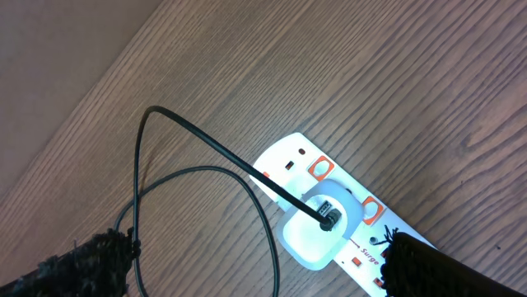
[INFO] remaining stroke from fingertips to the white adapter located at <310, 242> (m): 0.086
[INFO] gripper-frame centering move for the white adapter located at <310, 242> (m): right by 0.037; down by 0.081
